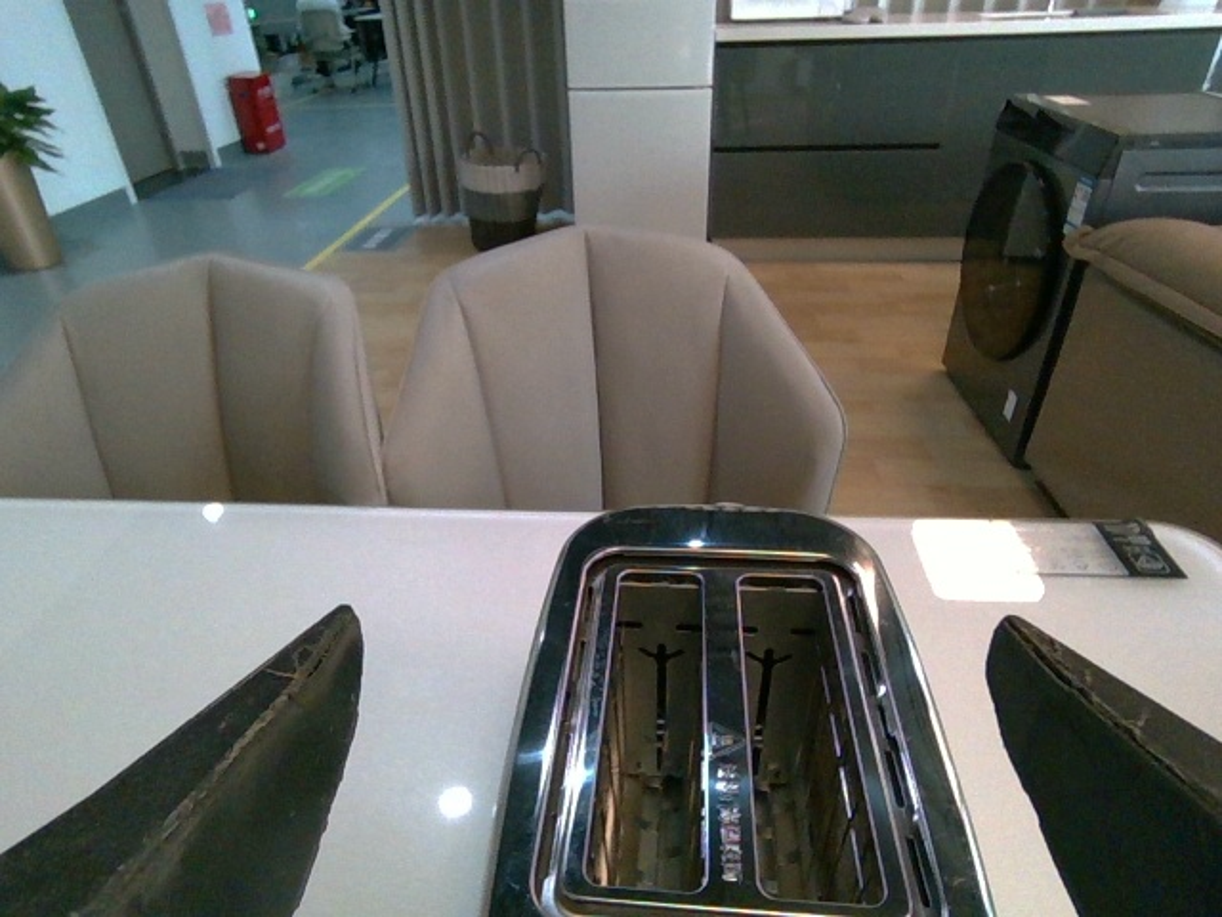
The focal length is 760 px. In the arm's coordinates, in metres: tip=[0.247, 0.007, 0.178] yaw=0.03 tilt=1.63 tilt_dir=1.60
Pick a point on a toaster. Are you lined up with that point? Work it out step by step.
Toaster: pixel (556, 767)
Spot straight below the gripper: below the image
Offset right in the image: about -0.032 m
Offset up in the image: about 0.106 m
Image right, in the arm's axes = (cos(yaw), sin(yaw)) = (cos(0.03), sin(0.03)) = (1.000, 0.030)
Image up, in the arm's axes = (-sin(yaw), cos(yaw)) = (-0.030, 1.000)
Move = offset right * image right + offset up * image up = -0.032 * (1.000, 0.030) + 0.106 * (-0.030, 1.000) = (-0.035, 0.105) m
Target = tip + move = (0.247, 0.007) + (-0.035, 0.105) = (0.212, 0.112) m
Distance to move = sqrt((-0.035)^2 + 0.105^2) = 0.111 m
Lined up (within 0.02 m)? 0.111 >= 0.02, so no
